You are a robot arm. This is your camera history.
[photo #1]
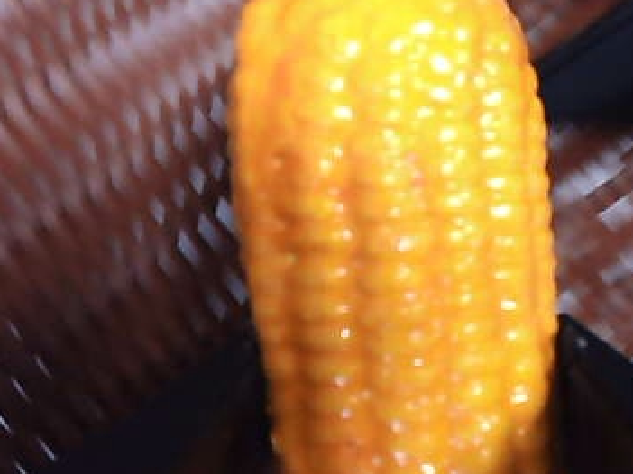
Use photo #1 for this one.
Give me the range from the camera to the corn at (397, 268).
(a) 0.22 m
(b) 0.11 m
(b)
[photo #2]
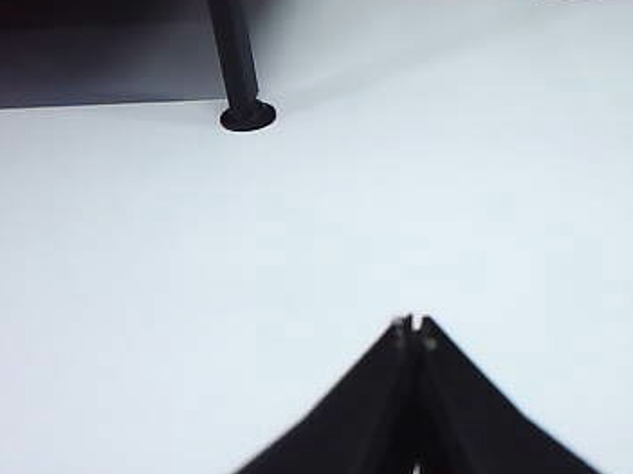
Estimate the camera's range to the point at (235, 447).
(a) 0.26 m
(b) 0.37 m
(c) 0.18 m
(a)
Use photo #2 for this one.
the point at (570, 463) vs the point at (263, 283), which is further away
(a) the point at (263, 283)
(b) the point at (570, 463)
(a)
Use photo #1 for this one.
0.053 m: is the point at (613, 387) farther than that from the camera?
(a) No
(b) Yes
(b)
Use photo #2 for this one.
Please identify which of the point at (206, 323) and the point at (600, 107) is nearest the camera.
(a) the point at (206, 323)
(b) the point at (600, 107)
(a)
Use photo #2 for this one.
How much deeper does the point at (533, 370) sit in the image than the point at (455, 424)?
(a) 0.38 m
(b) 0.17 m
(b)
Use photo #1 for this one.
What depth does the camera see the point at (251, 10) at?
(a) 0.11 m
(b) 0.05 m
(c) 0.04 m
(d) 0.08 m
(a)
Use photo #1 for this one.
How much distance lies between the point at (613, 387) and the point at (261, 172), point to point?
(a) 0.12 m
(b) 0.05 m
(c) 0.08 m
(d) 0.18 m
(b)
